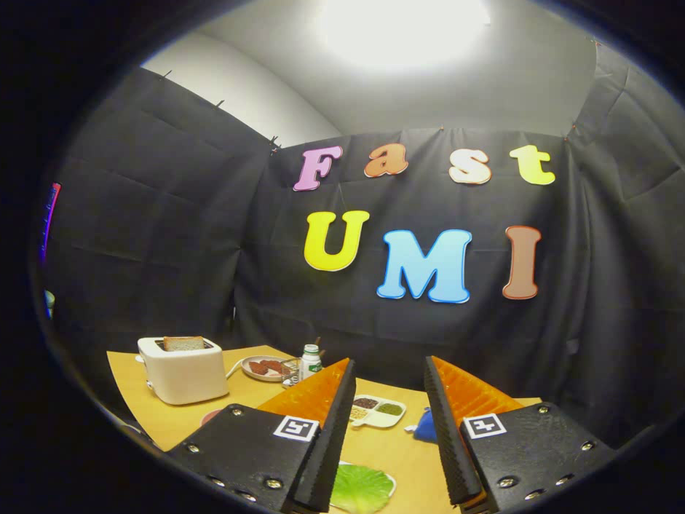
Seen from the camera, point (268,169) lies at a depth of 92.4 centimetres.
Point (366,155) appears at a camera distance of 71.2 centimetres.
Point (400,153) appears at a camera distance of 64.9 centimetres.
